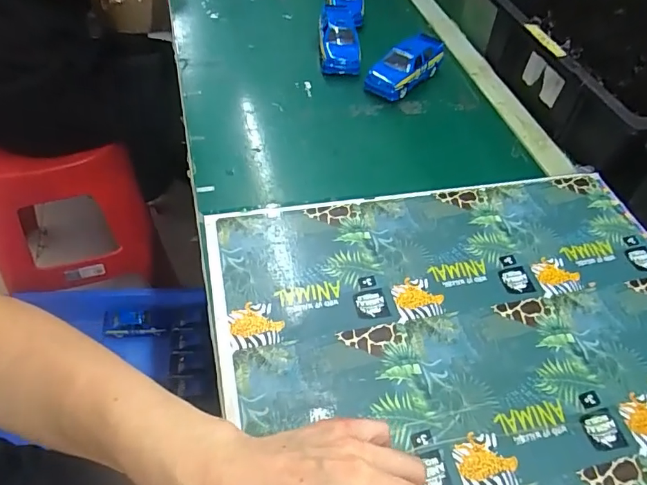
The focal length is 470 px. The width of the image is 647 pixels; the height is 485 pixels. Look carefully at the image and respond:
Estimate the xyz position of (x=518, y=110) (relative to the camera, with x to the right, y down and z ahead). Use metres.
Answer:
(0.262, -0.177, 0.624)

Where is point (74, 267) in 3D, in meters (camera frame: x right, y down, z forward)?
(-0.551, 0.056, 1.042)

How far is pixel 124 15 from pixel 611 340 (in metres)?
1.235

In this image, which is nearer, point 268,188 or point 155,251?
point 268,188

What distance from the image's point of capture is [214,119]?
56.4 centimetres

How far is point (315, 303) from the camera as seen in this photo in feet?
1.345

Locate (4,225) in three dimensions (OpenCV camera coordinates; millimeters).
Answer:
(-615, -33, 908)

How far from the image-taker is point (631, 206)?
1.674 ft

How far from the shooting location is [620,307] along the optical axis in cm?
43.5

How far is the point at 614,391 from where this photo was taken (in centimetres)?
37.9

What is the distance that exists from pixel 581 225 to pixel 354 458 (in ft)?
1.248

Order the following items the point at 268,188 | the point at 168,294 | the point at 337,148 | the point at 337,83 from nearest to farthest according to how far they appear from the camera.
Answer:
1. the point at 268,188
2. the point at 337,148
3. the point at 337,83
4. the point at 168,294

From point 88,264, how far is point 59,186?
232 millimetres

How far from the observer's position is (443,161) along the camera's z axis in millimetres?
536

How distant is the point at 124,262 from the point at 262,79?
0.639 m

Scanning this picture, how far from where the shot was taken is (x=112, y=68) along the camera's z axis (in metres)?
0.877

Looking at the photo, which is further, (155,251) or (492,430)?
(155,251)

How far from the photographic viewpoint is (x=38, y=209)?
52.78 inches

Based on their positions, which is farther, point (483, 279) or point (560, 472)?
point (483, 279)

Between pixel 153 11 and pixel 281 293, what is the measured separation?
1.029m

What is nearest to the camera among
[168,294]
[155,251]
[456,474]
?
[456,474]

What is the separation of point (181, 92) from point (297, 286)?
32.6 centimetres

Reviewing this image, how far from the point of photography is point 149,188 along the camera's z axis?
1.185 meters
